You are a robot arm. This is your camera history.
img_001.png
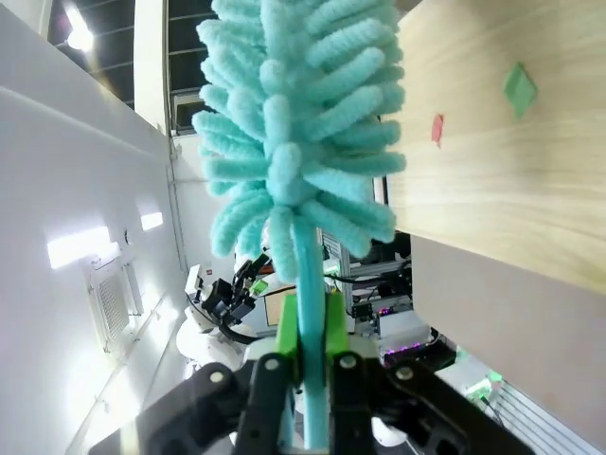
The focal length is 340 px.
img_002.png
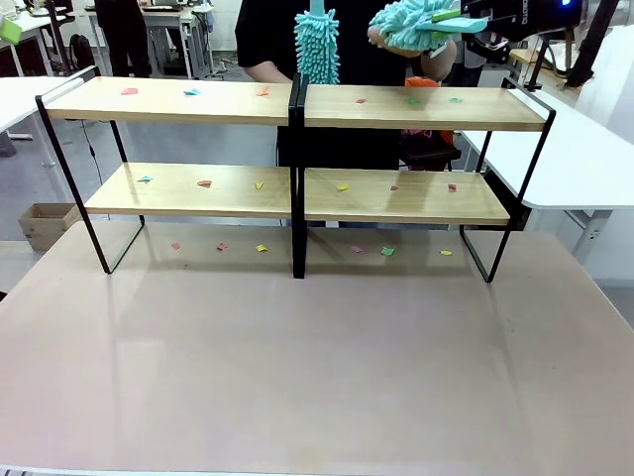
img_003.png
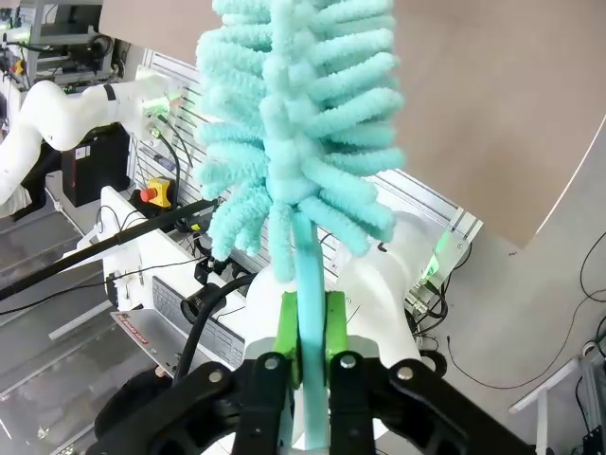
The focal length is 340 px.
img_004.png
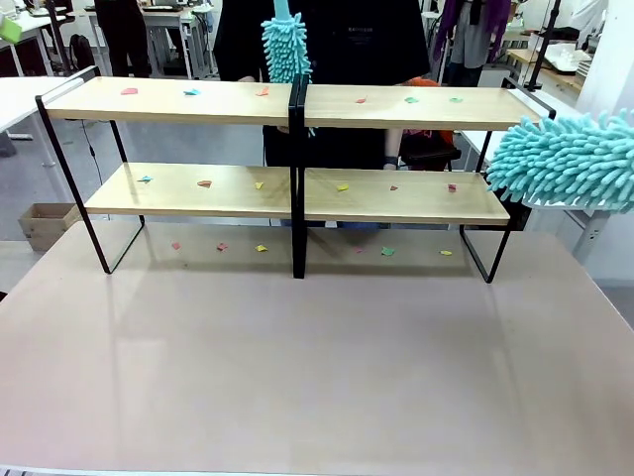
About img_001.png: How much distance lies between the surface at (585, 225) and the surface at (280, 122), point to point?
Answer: The straight-line distance between the surface at (585, 225) and the surface at (280, 122) is 152 mm.
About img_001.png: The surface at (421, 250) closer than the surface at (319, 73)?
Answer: no
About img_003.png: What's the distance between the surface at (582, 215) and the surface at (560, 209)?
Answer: In the real scene, the surface at (582, 215) and the surface at (560, 209) are separated by 110 mm, point to point.
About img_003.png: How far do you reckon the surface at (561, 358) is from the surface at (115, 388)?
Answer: From the surface at (561, 358) to the surface at (115, 388) it is 3122 mm.
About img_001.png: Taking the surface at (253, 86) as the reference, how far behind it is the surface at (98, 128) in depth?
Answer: The range offset of the surface at (98, 128) beyond the surface at (253, 86) is 2213 mm.
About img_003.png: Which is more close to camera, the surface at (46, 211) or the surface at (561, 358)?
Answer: Checking the surface at (46, 211) against the surface at (561, 358), the one with less depth is the surface at (561, 358).
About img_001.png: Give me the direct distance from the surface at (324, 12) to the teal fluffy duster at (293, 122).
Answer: The segment joining the surface at (324, 12) and the teal fluffy duster at (293, 122) has a length of 40 mm.
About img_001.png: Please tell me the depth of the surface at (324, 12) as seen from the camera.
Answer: Seen from the camera, the surface at (324, 12) lies at a depth of 93 mm.
